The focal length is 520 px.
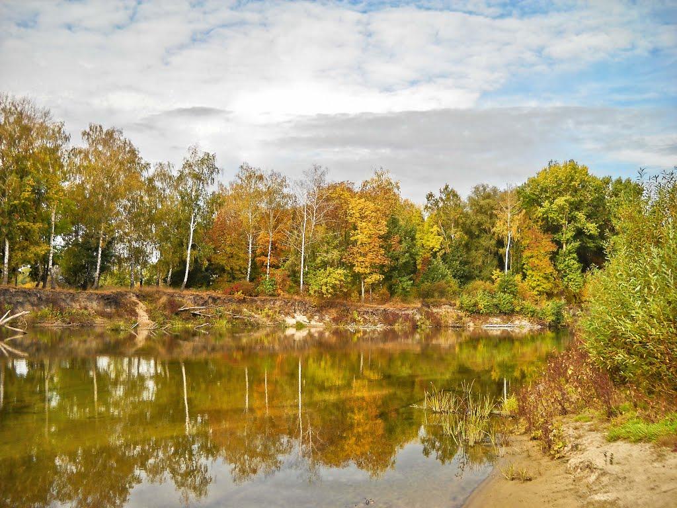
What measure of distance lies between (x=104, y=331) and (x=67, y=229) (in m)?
11.9

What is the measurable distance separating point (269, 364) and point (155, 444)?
532 inches

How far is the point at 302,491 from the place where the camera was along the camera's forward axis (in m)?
9.59

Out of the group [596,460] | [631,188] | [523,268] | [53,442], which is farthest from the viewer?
[523,268]

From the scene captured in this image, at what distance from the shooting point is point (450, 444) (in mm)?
12312

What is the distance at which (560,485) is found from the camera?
29.0 ft

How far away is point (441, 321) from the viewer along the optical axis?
52562 mm

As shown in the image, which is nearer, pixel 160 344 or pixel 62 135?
pixel 160 344

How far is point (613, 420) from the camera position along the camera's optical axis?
10789 millimetres

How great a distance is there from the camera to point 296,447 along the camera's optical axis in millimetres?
12203

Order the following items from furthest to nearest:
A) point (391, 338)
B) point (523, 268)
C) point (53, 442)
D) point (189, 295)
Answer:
point (523, 268)
point (189, 295)
point (391, 338)
point (53, 442)

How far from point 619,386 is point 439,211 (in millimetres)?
59551

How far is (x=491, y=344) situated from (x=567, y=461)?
2732 cm

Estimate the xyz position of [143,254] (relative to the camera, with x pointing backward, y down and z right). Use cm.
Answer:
(-5144, 3, -1950)

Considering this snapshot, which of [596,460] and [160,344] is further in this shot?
[160,344]

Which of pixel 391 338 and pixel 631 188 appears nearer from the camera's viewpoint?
pixel 631 188

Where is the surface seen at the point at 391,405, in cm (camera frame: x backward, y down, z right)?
(-1664, 488, 170)

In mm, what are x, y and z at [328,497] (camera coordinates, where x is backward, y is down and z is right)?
(-9328, 4411, -186)

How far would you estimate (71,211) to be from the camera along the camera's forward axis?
4600 cm

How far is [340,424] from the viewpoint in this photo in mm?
14172

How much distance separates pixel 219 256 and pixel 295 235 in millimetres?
8837

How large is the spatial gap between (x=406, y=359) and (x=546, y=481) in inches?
735

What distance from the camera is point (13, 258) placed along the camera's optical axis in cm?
4097
